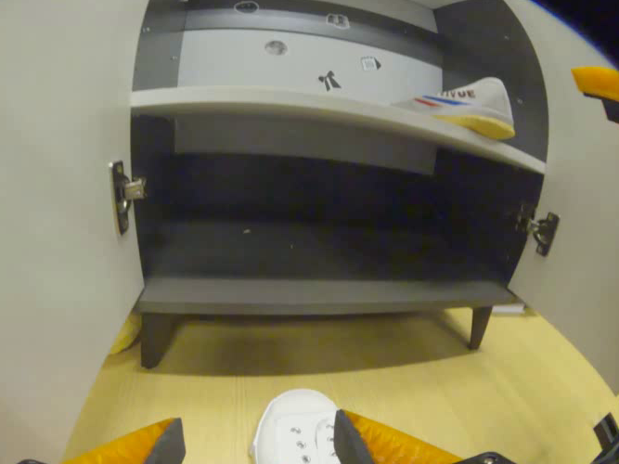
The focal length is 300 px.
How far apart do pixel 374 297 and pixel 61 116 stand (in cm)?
28.3

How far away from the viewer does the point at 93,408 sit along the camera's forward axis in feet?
0.59

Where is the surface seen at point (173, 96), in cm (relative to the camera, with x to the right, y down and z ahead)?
(-9.5, -12.0, 18.6)

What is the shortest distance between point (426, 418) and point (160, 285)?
31.8 centimetres

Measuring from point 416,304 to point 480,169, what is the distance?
30.8cm

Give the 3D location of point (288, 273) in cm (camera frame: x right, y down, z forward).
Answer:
(-2.1, 4.7, 29.7)

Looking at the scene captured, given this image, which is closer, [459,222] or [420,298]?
[420,298]

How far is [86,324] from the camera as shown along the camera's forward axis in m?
0.13

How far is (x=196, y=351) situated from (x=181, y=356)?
0.02 meters

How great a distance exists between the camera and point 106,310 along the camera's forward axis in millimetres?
163

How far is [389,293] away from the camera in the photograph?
10.90 inches

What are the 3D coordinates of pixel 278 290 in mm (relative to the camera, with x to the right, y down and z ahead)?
(-27, 59, 259)

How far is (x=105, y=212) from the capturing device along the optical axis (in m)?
0.17

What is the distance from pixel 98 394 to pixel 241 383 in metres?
0.16

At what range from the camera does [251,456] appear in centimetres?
17.5

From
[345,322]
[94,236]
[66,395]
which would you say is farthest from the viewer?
[345,322]

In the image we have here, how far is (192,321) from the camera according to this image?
0.35 m

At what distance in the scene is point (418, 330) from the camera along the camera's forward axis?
0.40m

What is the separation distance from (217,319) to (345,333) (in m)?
0.17

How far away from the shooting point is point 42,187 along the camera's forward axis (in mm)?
96

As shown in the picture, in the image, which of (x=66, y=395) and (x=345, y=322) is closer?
(x=66, y=395)

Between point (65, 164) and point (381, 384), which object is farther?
point (381, 384)

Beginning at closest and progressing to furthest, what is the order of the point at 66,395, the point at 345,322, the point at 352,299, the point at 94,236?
the point at 66,395 → the point at 94,236 → the point at 352,299 → the point at 345,322
